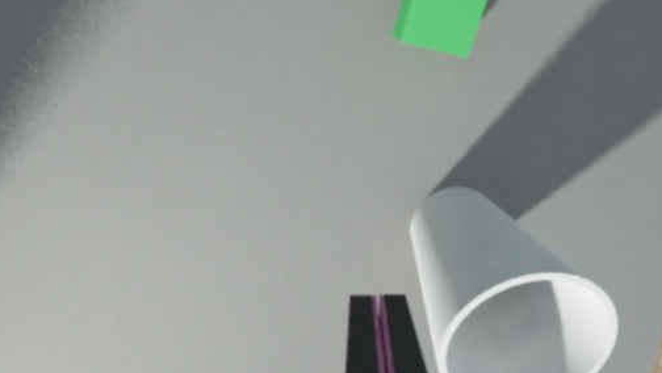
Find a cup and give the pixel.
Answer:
(514, 326)

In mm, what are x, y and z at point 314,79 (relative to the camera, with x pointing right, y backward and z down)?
(-8, -223, -55)

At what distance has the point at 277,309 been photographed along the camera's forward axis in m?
0.28

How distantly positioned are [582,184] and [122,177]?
265 mm

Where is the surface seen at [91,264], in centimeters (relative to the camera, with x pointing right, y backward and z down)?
(-14.0, -26.2, 4.6)

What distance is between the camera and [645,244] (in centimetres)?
27.8

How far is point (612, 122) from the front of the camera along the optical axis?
0.790 ft

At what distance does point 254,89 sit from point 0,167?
138 mm

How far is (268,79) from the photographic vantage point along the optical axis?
0.22m

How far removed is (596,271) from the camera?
0.933ft

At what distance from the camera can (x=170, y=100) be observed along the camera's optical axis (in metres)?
0.22

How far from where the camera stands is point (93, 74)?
0.22 metres

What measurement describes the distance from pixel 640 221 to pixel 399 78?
0.19m

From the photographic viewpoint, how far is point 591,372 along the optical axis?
0.590 ft

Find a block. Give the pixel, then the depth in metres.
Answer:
(441, 5), 0.190 metres
